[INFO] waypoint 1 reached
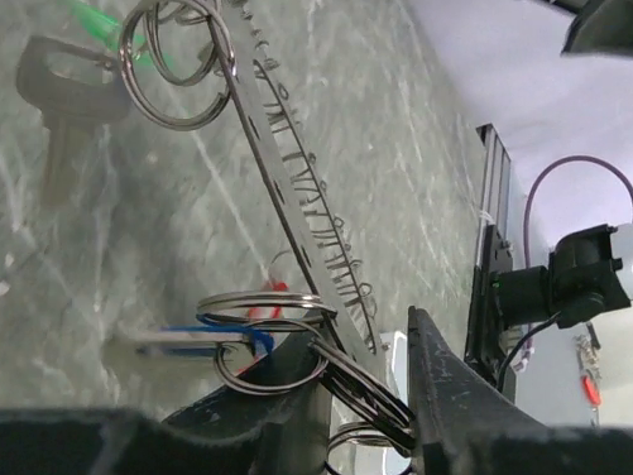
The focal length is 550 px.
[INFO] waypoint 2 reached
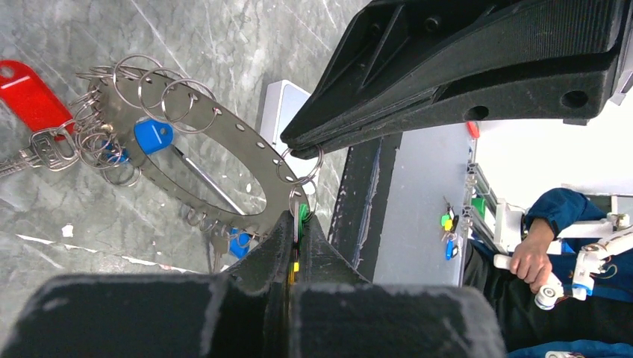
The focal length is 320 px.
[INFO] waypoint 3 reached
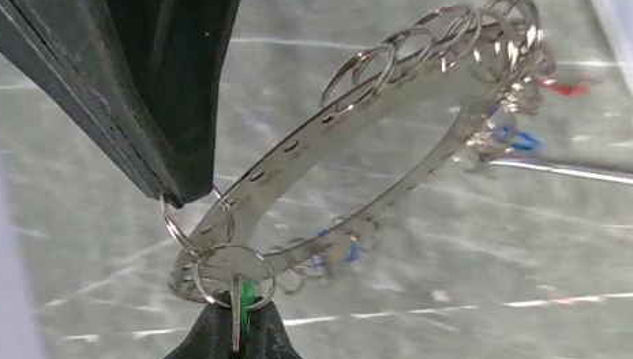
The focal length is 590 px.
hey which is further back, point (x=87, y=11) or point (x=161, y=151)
point (x=161, y=151)
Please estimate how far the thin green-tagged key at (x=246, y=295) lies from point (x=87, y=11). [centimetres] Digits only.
7.3
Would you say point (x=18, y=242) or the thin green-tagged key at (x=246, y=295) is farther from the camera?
point (x=18, y=242)
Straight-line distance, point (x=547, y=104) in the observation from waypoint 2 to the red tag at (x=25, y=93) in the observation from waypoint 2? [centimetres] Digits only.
25.3
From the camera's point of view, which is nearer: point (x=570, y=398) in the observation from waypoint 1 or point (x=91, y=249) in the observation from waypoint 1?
point (x=91, y=249) in the observation from waypoint 1
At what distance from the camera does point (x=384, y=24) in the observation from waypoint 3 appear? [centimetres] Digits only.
36.6
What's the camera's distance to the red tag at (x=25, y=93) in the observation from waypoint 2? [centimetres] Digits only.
17.4
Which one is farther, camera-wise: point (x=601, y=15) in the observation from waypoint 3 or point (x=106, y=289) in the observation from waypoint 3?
point (x=106, y=289) in the observation from waypoint 3
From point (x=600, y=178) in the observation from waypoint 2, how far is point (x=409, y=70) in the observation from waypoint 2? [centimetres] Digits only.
215.2
